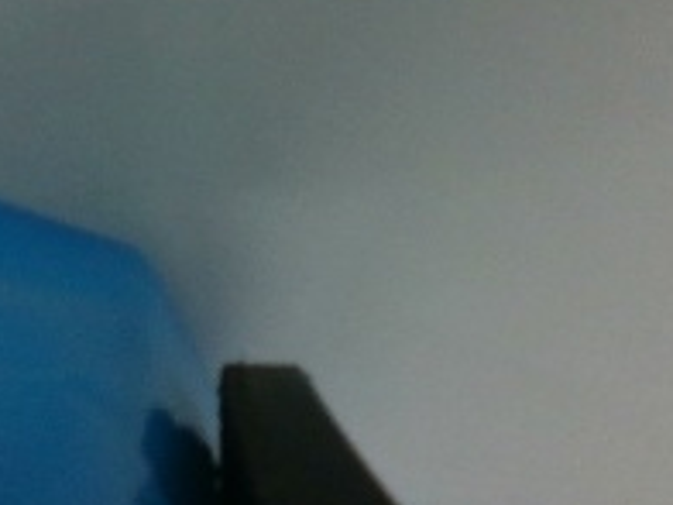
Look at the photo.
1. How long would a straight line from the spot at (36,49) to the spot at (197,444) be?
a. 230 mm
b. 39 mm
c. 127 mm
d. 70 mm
b. 39 mm
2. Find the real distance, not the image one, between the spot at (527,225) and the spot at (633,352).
15 mm.
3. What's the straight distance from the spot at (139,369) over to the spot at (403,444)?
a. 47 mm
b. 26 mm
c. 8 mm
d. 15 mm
b. 26 mm
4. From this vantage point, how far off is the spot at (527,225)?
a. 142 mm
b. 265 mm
a. 142 mm
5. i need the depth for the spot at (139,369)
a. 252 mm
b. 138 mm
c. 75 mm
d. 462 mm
b. 138 mm
